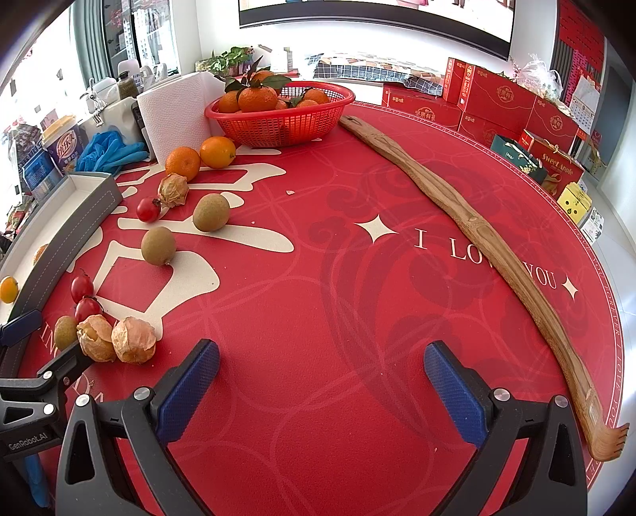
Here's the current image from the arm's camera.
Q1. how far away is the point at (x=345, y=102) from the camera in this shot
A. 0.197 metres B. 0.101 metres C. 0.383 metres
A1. A. 0.197 metres

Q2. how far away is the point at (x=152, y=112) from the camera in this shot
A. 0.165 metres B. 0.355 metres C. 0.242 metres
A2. A. 0.165 metres

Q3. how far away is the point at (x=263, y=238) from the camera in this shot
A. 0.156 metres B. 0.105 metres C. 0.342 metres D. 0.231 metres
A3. A. 0.156 metres

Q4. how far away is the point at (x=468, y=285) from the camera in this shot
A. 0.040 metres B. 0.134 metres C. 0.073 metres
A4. B. 0.134 metres

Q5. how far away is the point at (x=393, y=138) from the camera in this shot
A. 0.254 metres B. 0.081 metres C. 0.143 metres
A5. A. 0.254 metres

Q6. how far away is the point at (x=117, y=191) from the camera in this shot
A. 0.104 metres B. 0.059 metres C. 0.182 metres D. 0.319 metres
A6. C. 0.182 metres

